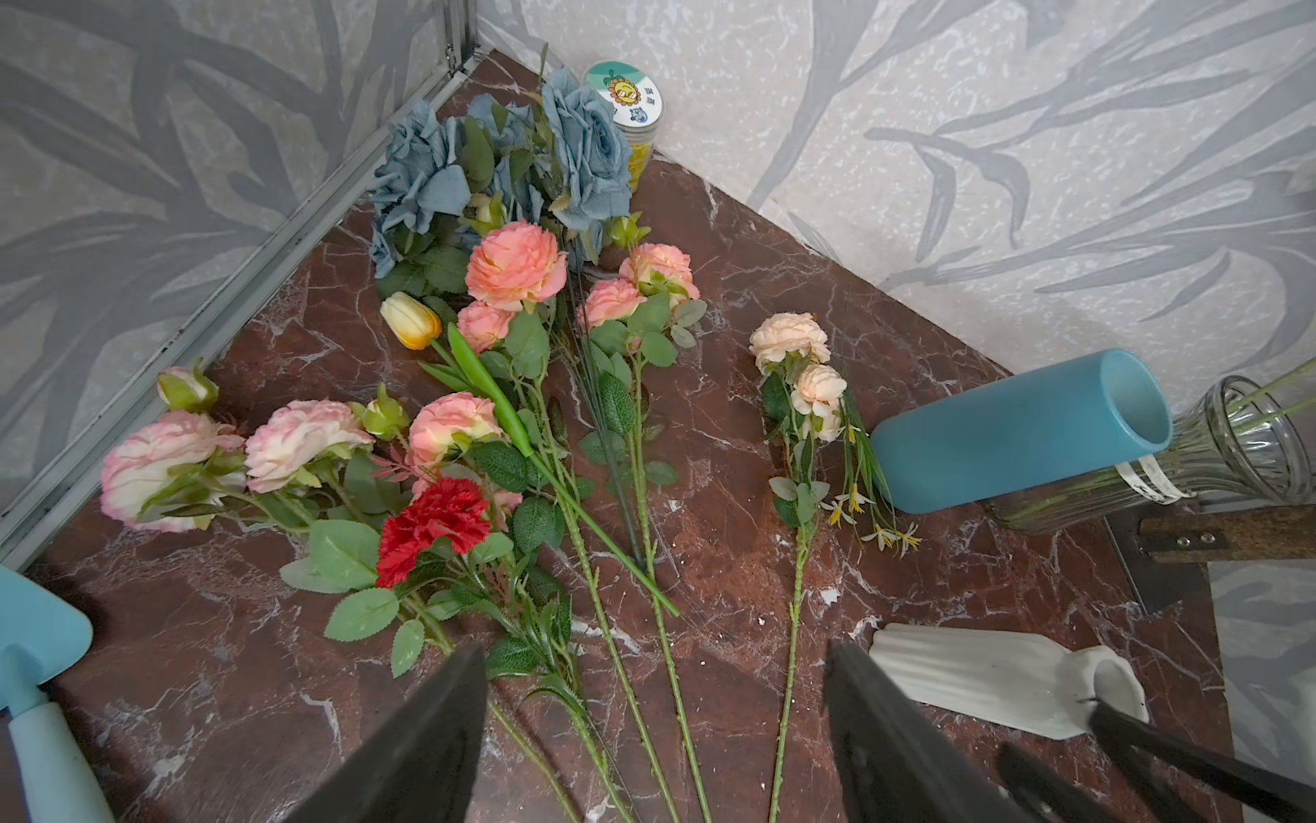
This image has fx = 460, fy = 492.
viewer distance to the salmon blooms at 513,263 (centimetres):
31.7
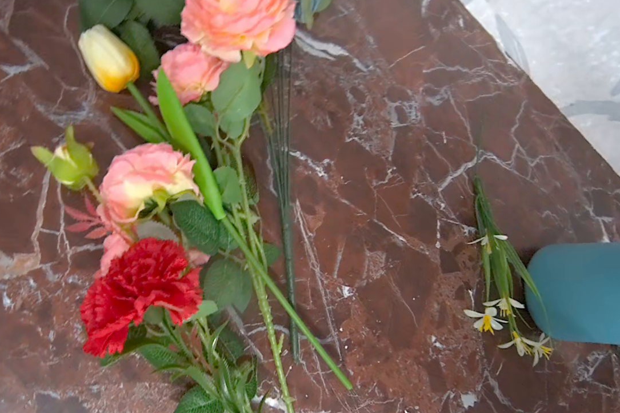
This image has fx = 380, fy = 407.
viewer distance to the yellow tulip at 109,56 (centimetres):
27.7
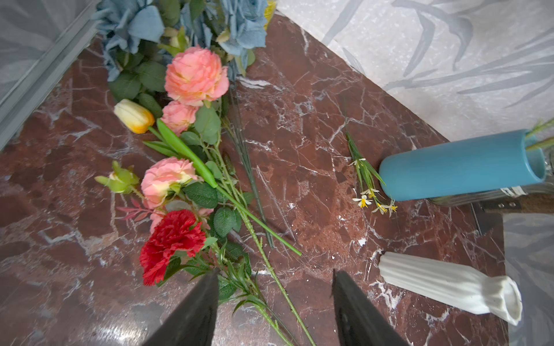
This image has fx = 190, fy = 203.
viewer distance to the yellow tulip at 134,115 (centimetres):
25.1
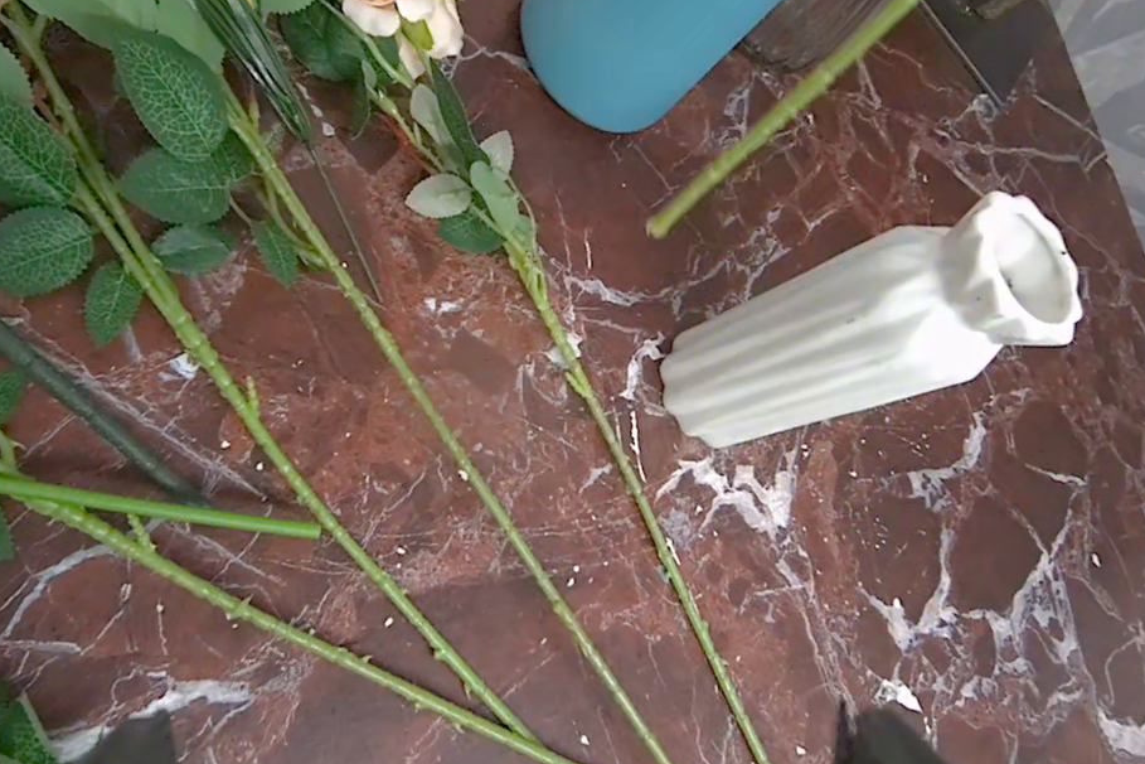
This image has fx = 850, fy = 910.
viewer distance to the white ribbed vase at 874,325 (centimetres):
31.6
